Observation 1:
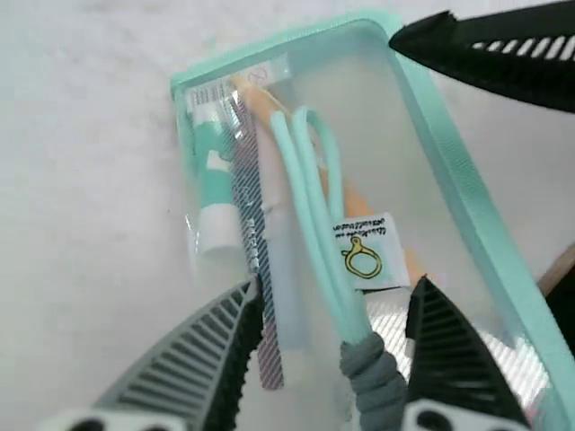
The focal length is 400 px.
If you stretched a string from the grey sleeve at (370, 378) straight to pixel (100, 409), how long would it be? roughly 6.3 cm
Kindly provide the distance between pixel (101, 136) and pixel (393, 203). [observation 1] That's roughly 17.9 cm.
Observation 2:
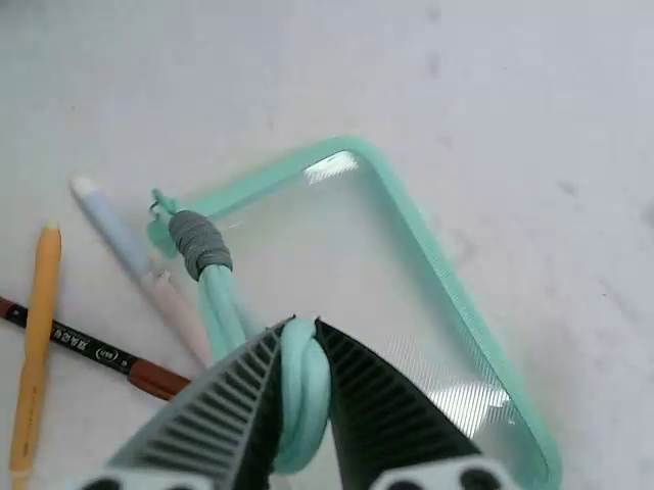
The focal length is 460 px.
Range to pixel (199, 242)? About 15.9 cm from the camera.
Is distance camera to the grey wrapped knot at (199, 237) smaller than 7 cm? No.
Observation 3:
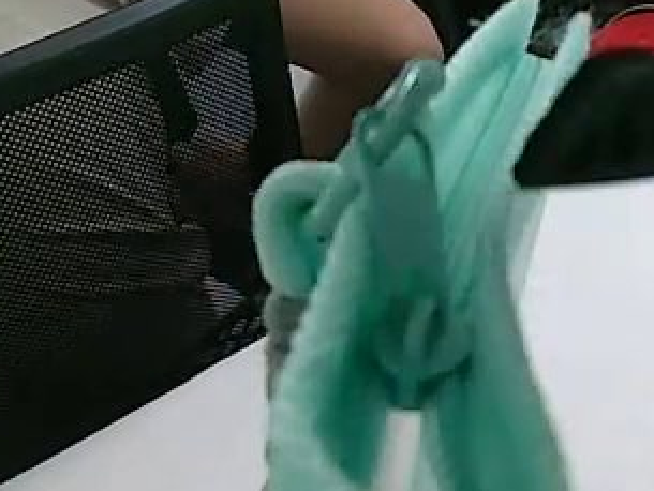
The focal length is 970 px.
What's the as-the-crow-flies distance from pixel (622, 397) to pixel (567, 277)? It's about 10.8 cm.
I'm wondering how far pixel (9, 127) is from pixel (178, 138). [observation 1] roughly 11.3 cm
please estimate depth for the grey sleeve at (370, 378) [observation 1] 10.5 cm.
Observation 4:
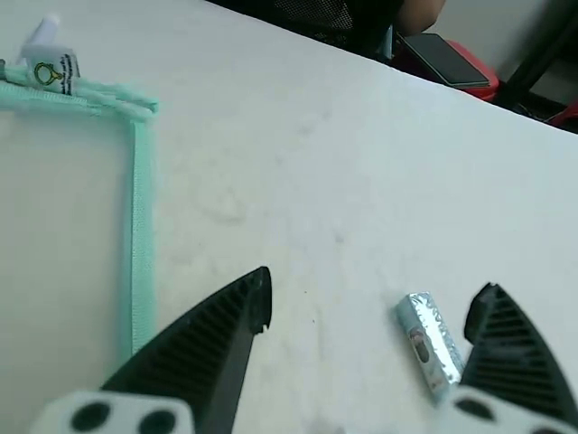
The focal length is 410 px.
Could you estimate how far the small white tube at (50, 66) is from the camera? 25.4 cm, roughly.
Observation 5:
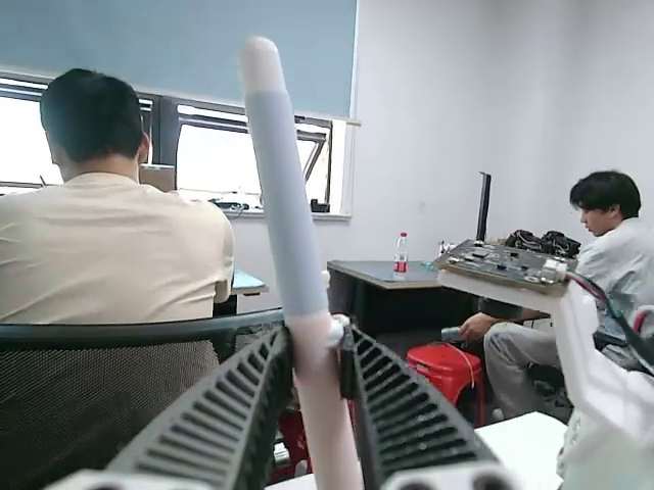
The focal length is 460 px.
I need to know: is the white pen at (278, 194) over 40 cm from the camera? No.
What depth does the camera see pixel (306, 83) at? It's 243.6 cm away.
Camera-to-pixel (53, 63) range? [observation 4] Estimated at 25.5 cm.
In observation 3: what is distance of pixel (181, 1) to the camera I'd estimate 65.3 cm.
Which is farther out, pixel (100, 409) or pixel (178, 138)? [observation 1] That's pixel (178, 138).
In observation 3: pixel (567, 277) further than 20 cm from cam Yes.
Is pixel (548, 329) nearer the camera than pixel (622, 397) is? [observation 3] No.
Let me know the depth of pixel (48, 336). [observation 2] Pixel (48, 336) sits about 24.7 cm away.
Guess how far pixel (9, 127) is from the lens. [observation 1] It's about 25.6 cm away.
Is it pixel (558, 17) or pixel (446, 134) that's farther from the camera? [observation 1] pixel (446, 134)
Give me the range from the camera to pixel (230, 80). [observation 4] 32.1 cm or so.
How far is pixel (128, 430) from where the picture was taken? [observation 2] Approximately 24.9 cm.
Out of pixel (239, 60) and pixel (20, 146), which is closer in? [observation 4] It looks like pixel (20, 146) is nearer.
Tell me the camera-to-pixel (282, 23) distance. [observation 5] Somewhere near 233.2 cm.
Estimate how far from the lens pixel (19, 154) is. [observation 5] The depth is 207.9 cm.
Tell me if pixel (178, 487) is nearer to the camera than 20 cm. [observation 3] No.
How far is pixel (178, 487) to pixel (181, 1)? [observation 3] Approximately 34.3 cm.
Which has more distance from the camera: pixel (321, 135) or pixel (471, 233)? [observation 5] pixel (471, 233)
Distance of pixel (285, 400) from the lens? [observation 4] Close to 19.2 cm.
